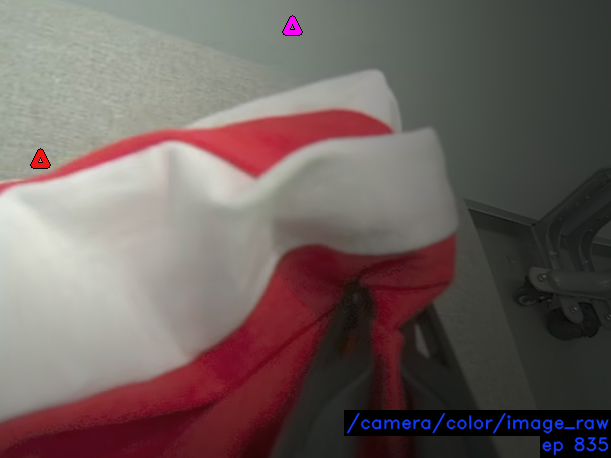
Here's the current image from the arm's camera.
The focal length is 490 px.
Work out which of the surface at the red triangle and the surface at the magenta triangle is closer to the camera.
the surface at the red triangle

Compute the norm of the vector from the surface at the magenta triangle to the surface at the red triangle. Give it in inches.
approximately 17.0 in

